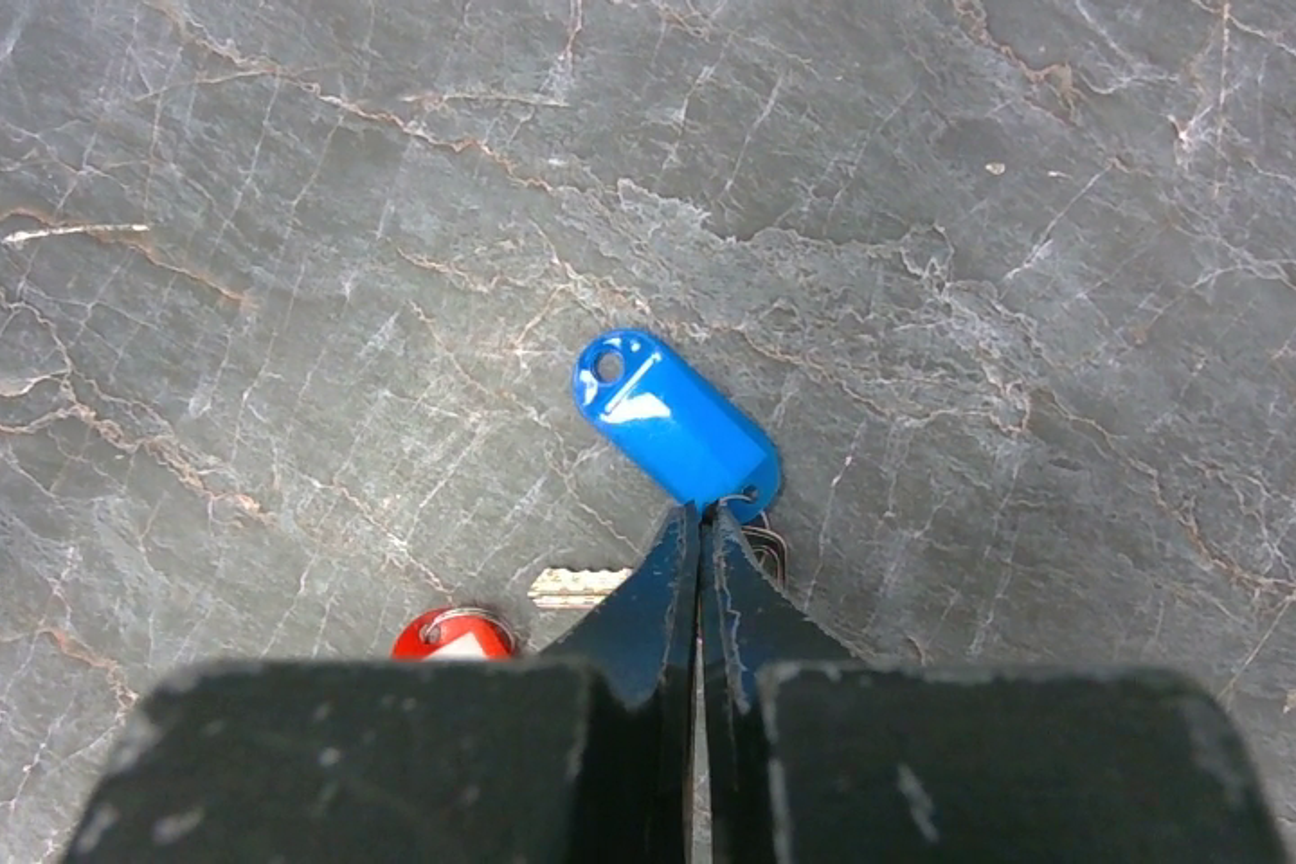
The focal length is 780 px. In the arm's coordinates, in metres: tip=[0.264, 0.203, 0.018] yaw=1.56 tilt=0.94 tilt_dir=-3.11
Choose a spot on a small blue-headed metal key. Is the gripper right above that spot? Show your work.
Small blue-headed metal key: pixel (647, 400)
Where the gripper would land: (703, 519)
Error right in the picture ≈ -0.010 m
Error up in the picture ≈ 0.024 m
Picture right, in the arm's axes = (cos(yaw), sin(yaw)) = (cos(1.56), sin(1.56)) = (0.011, 1.000)
Picture up, in the arm's axes = (-sin(yaw), cos(yaw)) = (-1.000, 0.011)
Move = error right · picture right + error up · picture up = -0.010 · (0.011, 1.000) + 0.024 · (-1.000, 0.011) = (-0.024, -0.010) m
Target = tip + move = (0.264, 0.203) + (-0.024, -0.010) = (0.240, 0.193) m
Length of the move = √((-0.024)² + (-0.010)²) = 0.026 m
Lined up (within 0.02 m)? 0.026 ≥ 0.02, so no
